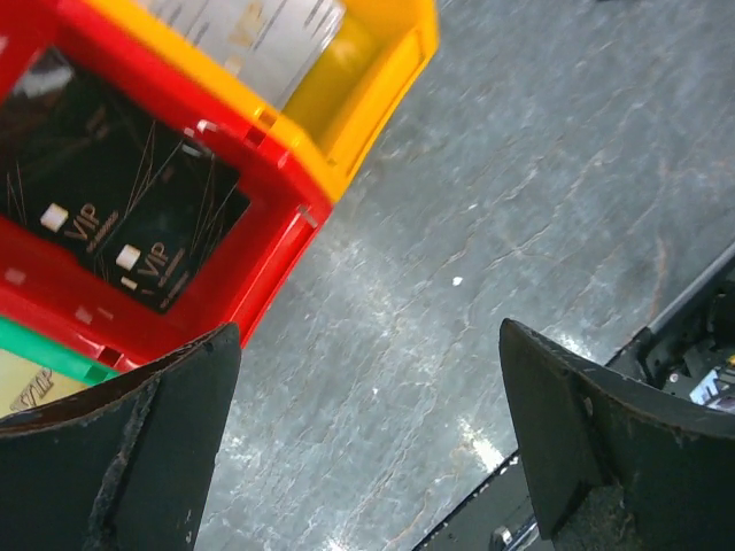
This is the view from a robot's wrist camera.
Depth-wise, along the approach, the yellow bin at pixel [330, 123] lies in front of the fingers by 16 cm.
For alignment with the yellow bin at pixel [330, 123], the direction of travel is left.
